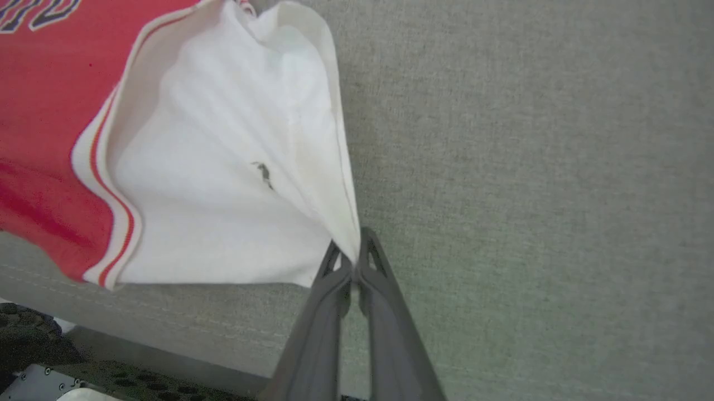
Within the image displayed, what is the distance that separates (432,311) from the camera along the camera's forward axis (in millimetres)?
129

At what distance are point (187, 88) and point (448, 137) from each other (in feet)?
0.449

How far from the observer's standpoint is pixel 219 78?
13.5 centimetres

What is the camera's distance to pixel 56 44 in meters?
0.145

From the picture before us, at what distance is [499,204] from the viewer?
134mm

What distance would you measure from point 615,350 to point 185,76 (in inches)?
10.34

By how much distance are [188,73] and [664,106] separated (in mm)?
257

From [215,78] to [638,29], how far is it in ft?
0.784

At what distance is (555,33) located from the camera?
0.153 m

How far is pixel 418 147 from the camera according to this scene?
0.450ft

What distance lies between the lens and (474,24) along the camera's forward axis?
157 millimetres

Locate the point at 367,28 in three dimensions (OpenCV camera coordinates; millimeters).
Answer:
(6, -100, 157)

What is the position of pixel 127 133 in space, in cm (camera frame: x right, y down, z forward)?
(-12.0, -3.5, 13.9)

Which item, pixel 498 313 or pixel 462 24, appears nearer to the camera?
pixel 498 313

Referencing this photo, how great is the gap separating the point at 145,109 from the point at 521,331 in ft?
0.738

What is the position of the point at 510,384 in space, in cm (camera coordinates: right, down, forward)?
(7.8, 9.4, 13.7)

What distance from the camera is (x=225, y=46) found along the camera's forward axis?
0.137 m

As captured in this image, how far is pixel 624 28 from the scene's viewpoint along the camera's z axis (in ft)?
0.492

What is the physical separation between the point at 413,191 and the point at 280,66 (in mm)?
87

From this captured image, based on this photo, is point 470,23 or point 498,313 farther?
point 470,23
